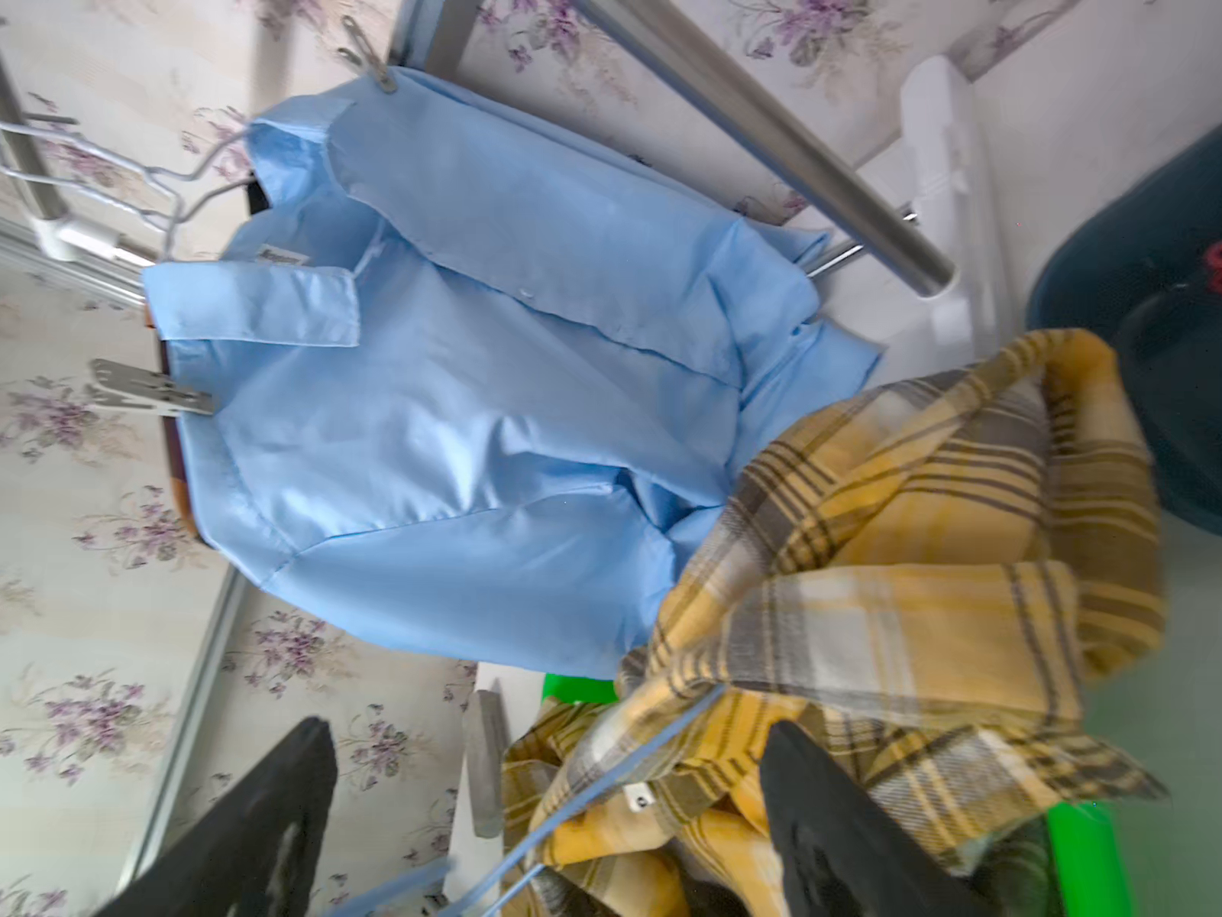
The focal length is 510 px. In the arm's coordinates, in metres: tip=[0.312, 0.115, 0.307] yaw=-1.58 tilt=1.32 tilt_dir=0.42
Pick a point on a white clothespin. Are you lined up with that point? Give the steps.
White clothespin: at (130, 390)
Where the gripper would land if lowered straight down: (1006, 799)
Offset right in the picture ≈ -0.193 m
Offset up in the picture ≈ 0.166 m
Picture right, in the arm's axes = (cos(yaw), sin(yaw)) = (cos(-1.58), sin(-1.58)) = (-0.009, -1.000)
Picture up, in the arm's axes = (-sin(yaw), cos(yaw)) = (1.000, -0.009)
Move = offset right × picture right + offset up × picture up = -0.193 × (-0.009, -1.000) + 0.166 × (1.000, -0.009) = (0.168, 0.192) m
New position = tip + move = (0.312, 0.115) + (0.168, 0.192) = (0.480, 0.307) m
Length of the move = √(0.168² + 0.192²) = 0.255 m
Lined up (within 0.02 m)? 0.255 ≥ 0.02, so no
